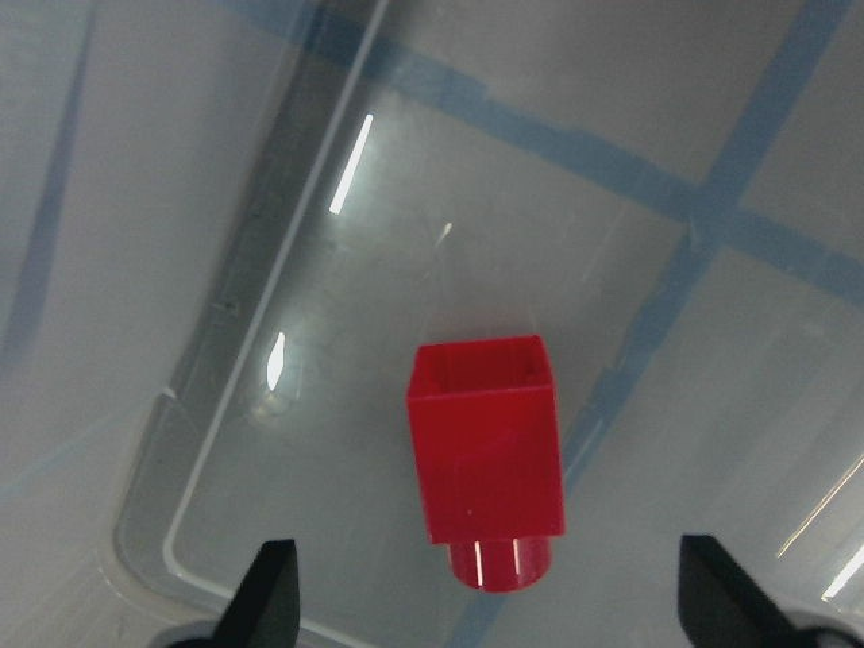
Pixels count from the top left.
* **the red block at [486, 452] distance from fingertips (cm):** 4
